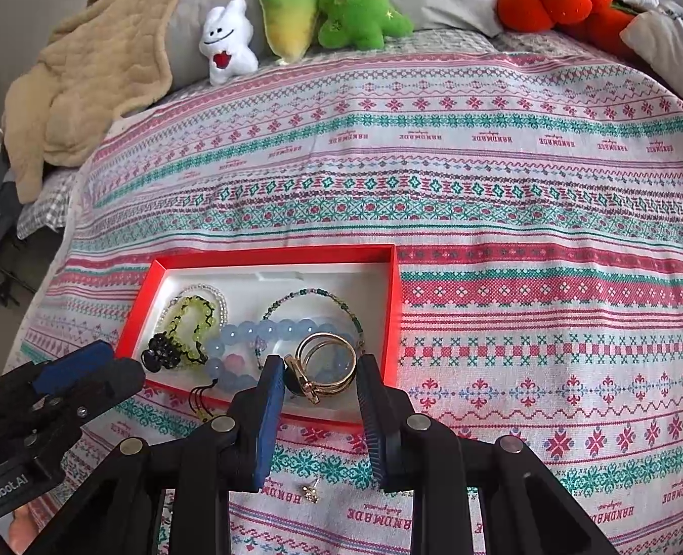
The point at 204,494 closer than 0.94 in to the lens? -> No.
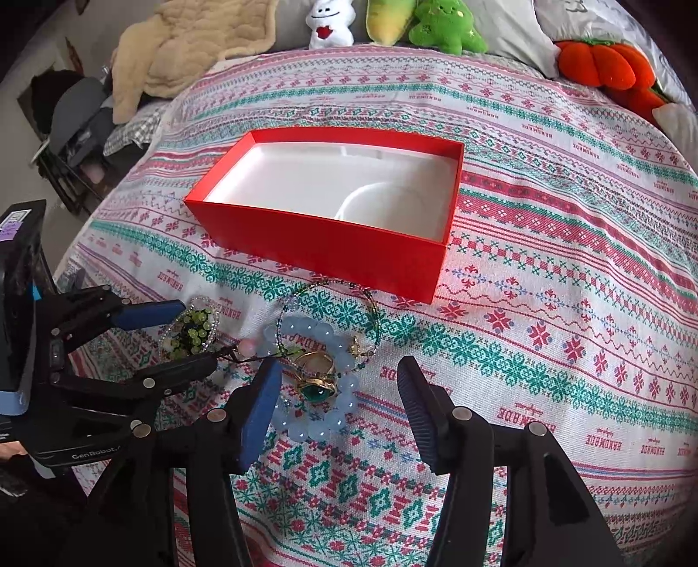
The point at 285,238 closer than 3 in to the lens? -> No.
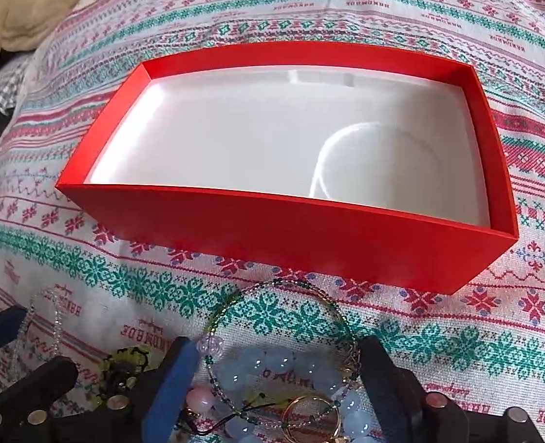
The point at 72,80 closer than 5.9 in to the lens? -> No.
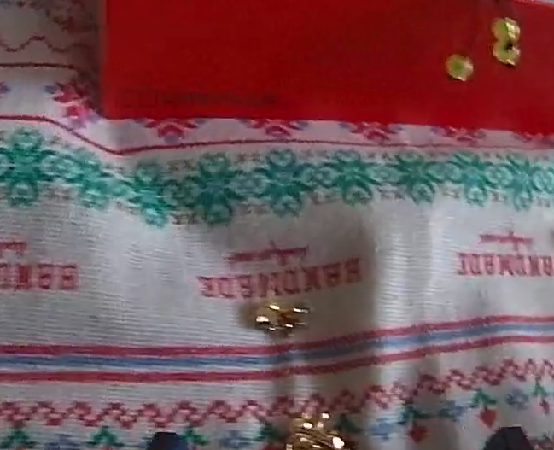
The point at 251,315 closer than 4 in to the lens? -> No.
